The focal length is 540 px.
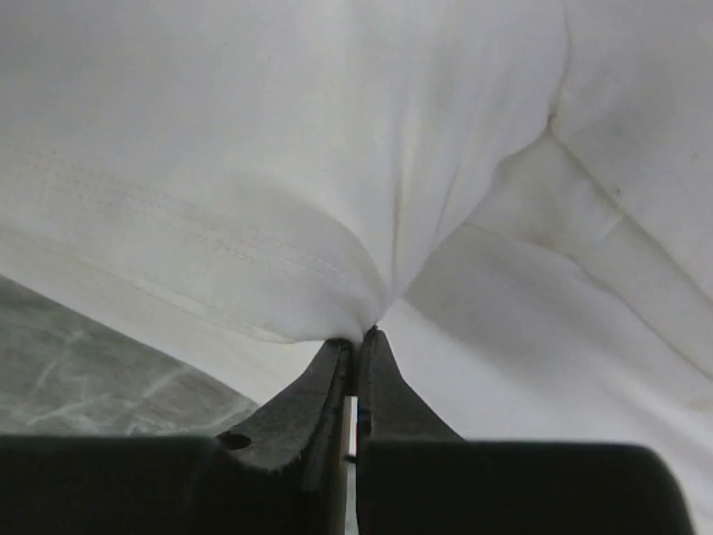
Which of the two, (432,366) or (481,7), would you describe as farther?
(432,366)

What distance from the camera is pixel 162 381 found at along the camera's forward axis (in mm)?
221

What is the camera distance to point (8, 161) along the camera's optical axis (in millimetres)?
146

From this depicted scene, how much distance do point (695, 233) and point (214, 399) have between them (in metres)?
0.185

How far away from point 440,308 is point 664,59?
9.8cm

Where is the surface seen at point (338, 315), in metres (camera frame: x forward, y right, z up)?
(0.135, -0.004, -0.012)

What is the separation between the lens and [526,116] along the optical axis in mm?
132

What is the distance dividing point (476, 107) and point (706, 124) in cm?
6.7

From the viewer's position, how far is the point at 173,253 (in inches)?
5.69

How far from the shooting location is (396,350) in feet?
0.638

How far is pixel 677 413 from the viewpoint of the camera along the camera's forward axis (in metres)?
0.194

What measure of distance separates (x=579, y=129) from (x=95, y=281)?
0.484ft

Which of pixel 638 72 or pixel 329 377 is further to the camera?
pixel 638 72

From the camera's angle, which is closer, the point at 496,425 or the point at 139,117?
the point at 139,117

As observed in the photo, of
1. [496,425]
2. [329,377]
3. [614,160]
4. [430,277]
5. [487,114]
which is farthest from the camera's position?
[496,425]

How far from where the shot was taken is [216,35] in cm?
13.1

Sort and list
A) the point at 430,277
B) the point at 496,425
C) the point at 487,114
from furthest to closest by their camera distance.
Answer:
the point at 496,425 > the point at 430,277 > the point at 487,114

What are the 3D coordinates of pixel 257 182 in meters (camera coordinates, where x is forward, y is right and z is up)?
(0.139, -0.025, 0.022)

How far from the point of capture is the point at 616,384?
191 mm

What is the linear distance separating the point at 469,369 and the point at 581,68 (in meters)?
0.107

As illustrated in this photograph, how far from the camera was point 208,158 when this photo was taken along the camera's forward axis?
14.0cm

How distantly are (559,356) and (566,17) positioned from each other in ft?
0.371

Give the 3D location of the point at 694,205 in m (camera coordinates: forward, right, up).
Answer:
(0.153, 0.099, 0.018)
